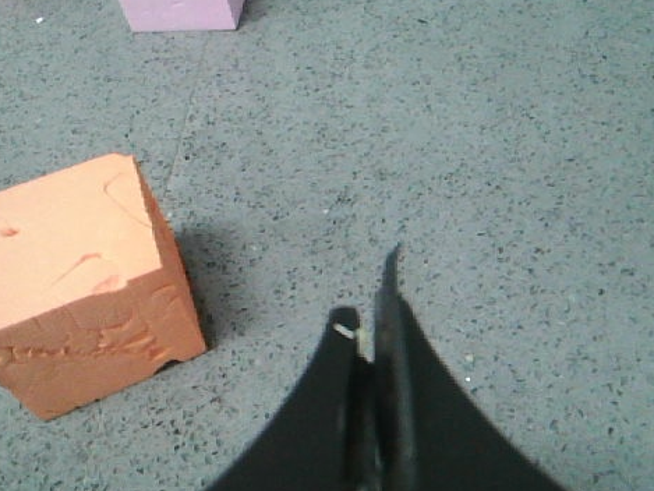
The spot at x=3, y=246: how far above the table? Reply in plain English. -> Measured up from the table, the spot at x=3, y=246 is at 6.0 cm.
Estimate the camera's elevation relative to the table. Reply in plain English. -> The camera is 23.8 cm above the table.
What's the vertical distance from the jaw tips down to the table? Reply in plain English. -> To bring its tips level with the table, the hand must descend 13.0 cm.
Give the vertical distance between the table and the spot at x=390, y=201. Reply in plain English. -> The spot at x=390, y=201 is 0.0 cm above the table.
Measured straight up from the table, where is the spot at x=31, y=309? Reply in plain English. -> The spot at x=31, y=309 is 5.9 cm above the table.
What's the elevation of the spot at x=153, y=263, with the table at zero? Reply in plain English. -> Relative to the table, the height of the spot at x=153, y=263 is 5.9 cm.
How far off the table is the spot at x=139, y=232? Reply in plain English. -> Relative to the table, the height of the spot at x=139, y=232 is 5.9 cm.
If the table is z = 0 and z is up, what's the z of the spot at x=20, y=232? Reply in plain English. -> Measured up from the table, the spot at x=20, y=232 is at 5.9 cm.
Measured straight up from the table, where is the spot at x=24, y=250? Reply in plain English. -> Relative to the table, the height of the spot at x=24, y=250 is 6.0 cm.
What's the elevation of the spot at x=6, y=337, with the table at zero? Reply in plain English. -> Measured up from the table, the spot at x=6, y=337 is at 5.5 cm.
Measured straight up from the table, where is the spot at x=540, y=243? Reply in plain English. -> Measured up from the table, the spot at x=540, y=243 is at 0.0 cm.
